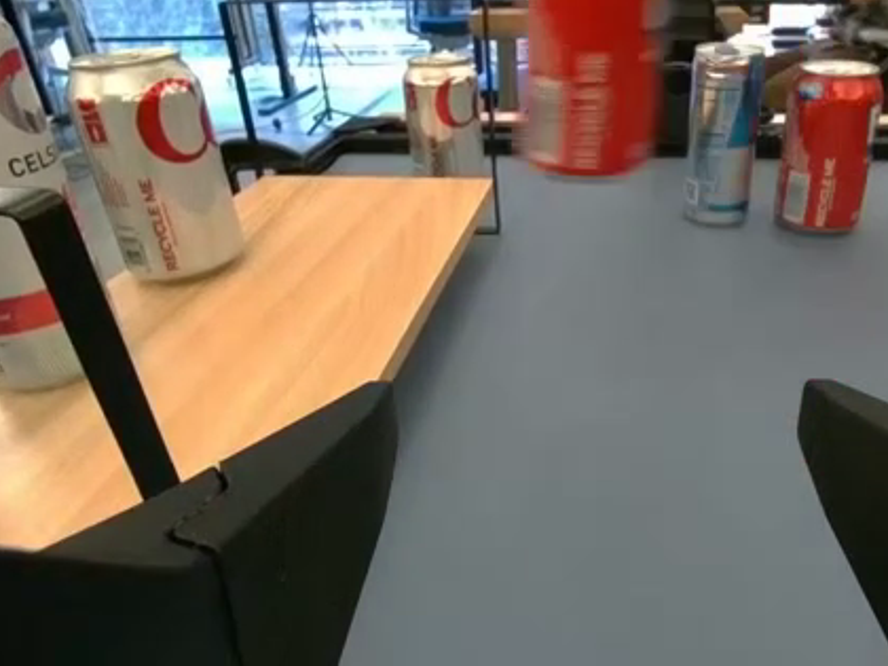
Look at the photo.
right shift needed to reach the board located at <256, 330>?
No.
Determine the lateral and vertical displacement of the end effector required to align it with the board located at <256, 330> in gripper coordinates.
Left: 15 cm / down: 8 cm.
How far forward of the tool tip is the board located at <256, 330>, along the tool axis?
Approximately 22 cm.
